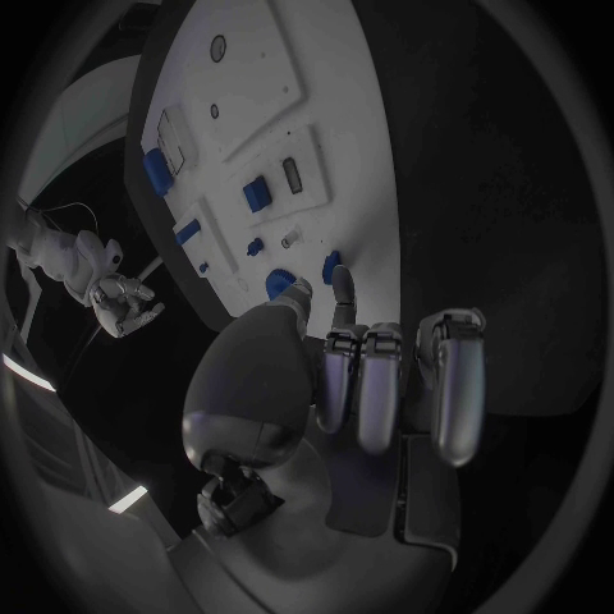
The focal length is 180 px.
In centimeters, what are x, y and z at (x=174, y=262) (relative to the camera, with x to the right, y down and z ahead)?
(-45.0, -12.0, 47.0)

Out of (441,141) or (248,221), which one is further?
(248,221)

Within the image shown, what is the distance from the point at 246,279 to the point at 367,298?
0.202 m

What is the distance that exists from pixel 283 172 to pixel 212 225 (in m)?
0.155

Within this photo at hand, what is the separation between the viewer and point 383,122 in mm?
82

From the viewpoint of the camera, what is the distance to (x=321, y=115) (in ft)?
0.315

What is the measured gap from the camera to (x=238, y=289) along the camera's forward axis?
32.3cm

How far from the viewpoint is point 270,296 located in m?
0.243

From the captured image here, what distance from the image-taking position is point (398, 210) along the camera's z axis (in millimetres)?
115

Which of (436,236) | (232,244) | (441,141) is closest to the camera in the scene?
(441,141)

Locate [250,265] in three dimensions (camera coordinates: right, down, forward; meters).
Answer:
(-0.091, -0.052, 0.254)

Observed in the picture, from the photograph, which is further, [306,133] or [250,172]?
[250,172]

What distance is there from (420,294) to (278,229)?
0.159 m

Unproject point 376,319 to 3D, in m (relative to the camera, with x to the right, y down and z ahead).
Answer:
(0.076, 0.010, 0.191)

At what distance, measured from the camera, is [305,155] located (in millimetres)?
113

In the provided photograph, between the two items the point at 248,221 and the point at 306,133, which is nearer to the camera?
the point at 306,133

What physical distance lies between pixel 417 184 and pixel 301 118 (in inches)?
3.77

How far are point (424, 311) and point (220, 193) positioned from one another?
265 millimetres

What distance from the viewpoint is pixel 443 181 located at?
8.9 centimetres

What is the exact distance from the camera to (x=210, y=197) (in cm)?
20.2

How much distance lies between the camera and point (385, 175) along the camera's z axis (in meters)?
0.104

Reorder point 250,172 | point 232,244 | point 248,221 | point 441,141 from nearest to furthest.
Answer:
point 441,141
point 250,172
point 248,221
point 232,244

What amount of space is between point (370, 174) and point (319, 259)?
0.089 meters
